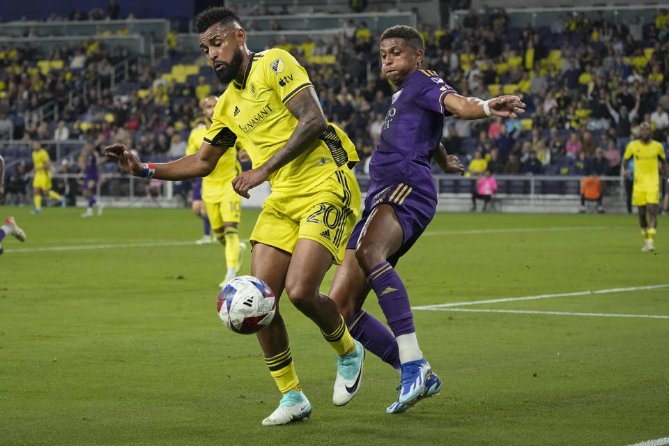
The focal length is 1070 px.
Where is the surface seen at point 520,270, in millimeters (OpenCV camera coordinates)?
(2734, 700, 15664)

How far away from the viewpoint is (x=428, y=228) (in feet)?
84.8

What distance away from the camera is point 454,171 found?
7188 millimetres

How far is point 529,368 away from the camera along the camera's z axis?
771 centimetres

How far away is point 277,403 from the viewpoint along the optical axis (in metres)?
6.47

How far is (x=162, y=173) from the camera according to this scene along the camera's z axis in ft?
21.8

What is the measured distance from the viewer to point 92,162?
36.2 meters

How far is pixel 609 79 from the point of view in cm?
3459

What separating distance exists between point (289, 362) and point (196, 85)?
38.1m

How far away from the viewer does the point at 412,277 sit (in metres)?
14.8

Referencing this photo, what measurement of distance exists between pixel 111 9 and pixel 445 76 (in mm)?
18689

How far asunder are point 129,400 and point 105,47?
140ft

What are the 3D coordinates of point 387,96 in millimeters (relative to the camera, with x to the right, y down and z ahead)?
(1855, -4459, 37656)

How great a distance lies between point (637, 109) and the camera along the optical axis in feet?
108

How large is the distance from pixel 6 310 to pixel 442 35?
98.9 feet

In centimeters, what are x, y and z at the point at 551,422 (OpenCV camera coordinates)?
(119, 109, 584)

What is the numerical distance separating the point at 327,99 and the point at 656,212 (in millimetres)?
19618

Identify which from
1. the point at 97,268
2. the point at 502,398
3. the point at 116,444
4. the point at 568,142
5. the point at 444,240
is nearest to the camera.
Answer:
the point at 116,444

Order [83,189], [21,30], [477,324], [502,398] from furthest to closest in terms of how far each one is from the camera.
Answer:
[21,30] → [83,189] → [477,324] → [502,398]

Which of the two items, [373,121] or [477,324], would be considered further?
[373,121]

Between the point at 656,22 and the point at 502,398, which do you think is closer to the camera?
the point at 502,398

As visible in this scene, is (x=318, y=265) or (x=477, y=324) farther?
(x=477, y=324)

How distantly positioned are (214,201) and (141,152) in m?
25.5
